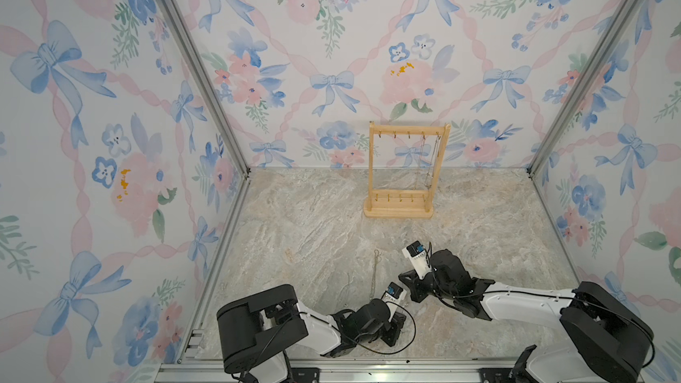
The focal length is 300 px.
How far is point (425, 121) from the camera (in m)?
1.093
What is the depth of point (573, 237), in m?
1.039
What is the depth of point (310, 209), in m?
1.109
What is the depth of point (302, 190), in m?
1.170
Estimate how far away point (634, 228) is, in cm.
79.1
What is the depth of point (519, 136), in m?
1.147
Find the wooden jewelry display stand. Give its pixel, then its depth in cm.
(381, 203), 111.3 cm
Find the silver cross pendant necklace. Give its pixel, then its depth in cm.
(421, 153), 124.3 cm
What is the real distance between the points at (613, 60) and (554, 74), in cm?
14.6
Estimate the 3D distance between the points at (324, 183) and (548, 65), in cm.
84.7
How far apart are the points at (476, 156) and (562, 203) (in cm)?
35.5
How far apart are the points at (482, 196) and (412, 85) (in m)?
0.487
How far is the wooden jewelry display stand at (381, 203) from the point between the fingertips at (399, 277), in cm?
32.3
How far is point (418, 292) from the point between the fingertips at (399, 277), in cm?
10.7
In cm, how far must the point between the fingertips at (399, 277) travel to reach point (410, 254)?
11.9
